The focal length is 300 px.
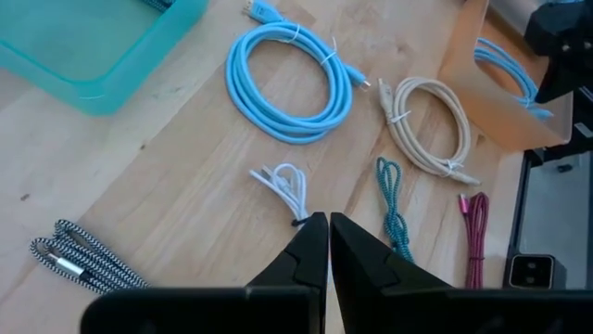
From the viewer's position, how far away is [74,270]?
204 mm

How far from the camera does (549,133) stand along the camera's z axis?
0.397 meters

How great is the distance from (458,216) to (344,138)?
179 millimetres

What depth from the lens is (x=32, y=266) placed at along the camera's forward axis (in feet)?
0.670

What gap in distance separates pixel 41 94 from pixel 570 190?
272.7 centimetres

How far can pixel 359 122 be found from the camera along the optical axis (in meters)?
0.356

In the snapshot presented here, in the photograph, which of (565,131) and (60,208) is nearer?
(60,208)

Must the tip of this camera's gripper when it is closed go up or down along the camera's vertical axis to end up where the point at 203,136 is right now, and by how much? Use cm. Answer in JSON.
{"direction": "up", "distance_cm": 4.9}

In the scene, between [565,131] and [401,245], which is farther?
[565,131]

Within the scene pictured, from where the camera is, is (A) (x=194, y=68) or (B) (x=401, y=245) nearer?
(A) (x=194, y=68)

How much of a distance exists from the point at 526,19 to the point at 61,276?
74.4 cm

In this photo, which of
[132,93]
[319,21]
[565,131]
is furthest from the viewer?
[565,131]

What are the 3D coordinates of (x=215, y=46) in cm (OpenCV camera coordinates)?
(-8.7, -12.7, 30.9)

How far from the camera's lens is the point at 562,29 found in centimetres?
32.2

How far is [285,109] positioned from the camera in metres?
0.320

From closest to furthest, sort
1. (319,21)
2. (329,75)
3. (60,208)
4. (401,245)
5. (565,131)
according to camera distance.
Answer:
1. (60,208)
2. (401,245)
3. (329,75)
4. (319,21)
5. (565,131)

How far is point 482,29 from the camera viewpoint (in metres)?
0.529

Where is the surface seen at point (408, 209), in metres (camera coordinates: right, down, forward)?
(0.126, 0.046, 0.346)

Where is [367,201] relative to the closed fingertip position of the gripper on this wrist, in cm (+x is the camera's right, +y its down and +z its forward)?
(6.4, 1.6, 21.8)

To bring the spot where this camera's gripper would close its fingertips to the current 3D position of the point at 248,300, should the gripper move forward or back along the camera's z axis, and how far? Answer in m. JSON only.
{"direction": "back", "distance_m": 0.075}

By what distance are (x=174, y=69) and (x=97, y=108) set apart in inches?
3.11

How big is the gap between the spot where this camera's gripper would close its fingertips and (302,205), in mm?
161

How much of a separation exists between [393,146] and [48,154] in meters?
0.336

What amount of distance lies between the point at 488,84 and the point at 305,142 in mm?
256

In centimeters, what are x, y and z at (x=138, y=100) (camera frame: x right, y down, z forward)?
(-14.2, -6.1, 26.3)

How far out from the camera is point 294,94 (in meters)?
0.331

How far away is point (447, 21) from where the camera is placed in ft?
1.614
